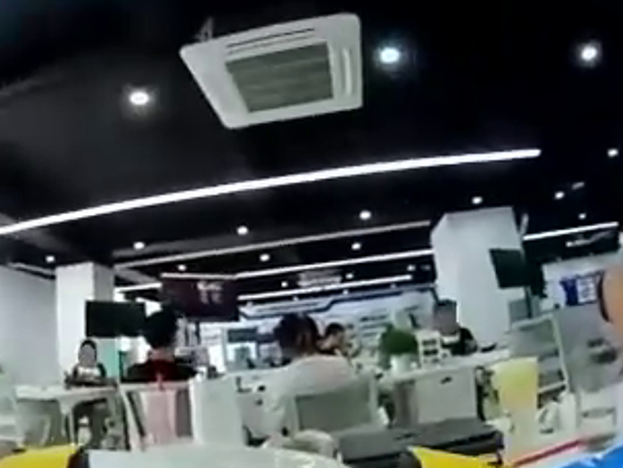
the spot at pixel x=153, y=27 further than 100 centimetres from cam Yes.
